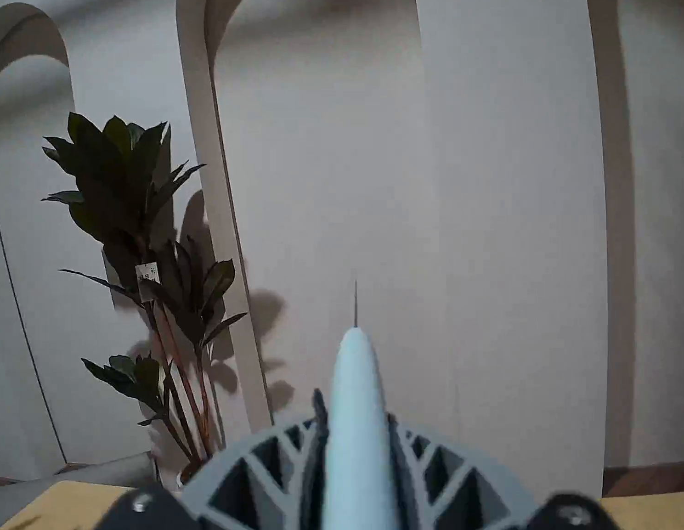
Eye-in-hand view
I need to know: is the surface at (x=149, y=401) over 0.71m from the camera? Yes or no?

yes

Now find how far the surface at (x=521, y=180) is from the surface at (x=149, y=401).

1.4m

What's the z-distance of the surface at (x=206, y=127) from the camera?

1.6m

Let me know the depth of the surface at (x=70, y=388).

2.1m

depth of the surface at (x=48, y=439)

2.2m

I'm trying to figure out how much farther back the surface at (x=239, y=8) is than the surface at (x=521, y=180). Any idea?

0.3m

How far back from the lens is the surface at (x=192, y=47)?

1.6m

